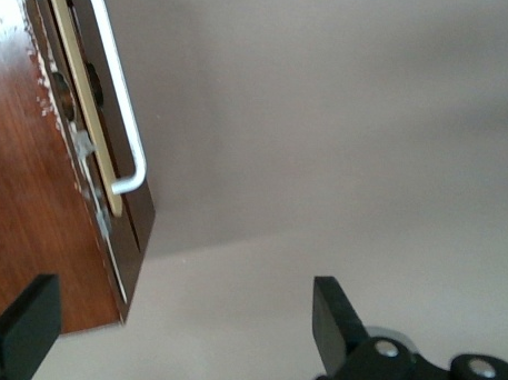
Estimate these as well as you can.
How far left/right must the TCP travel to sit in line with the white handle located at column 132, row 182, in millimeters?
From here, 55 mm left.
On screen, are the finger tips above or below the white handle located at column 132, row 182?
In the picture, the finger tips are below the white handle located at column 132, row 182.
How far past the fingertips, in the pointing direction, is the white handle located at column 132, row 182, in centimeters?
Around 18.3 cm forward.
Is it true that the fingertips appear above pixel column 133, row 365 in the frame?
Yes.
